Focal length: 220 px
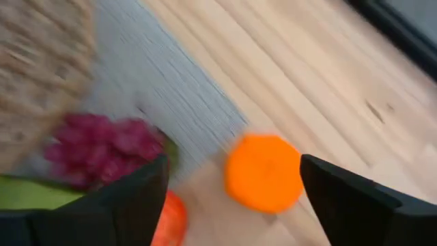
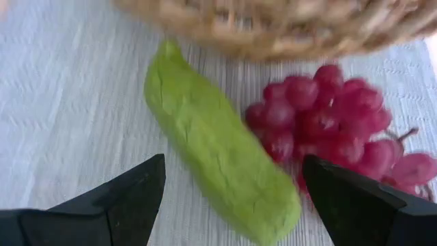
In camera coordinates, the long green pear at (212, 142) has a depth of 0.11 meters.
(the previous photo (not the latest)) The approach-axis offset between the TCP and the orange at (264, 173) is 0.07 meters.
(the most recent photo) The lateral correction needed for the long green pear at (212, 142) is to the left.
